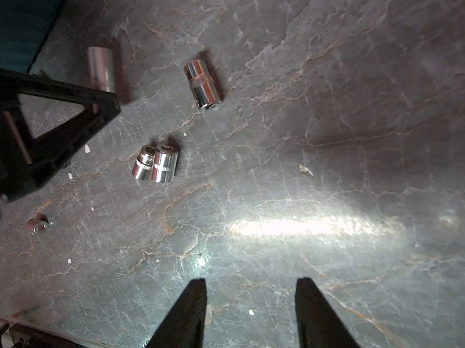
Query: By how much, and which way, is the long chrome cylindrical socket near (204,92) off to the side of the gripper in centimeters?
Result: left: 3.1
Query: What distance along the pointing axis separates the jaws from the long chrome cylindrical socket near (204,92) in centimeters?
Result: 10.1
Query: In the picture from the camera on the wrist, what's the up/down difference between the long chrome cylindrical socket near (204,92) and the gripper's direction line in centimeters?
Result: up: 5.6
